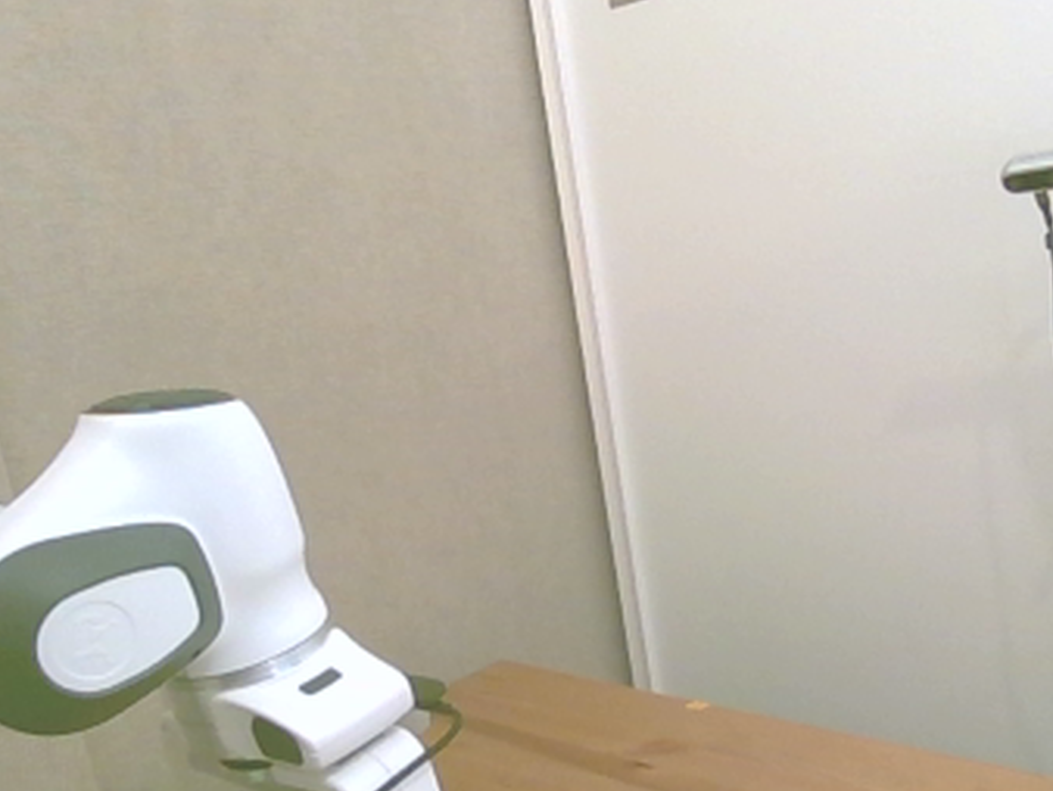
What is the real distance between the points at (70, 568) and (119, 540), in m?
0.025
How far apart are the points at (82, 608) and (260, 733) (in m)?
0.114
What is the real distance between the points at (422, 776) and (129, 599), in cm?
16.5
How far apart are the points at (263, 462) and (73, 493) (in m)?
0.086
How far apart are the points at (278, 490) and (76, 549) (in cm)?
10.6
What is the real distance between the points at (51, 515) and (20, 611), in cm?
4.9
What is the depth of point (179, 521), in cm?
55.9
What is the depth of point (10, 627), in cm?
50.3
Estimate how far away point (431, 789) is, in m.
0.616
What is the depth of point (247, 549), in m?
0.588
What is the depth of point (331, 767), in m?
0.591
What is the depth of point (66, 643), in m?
0.514
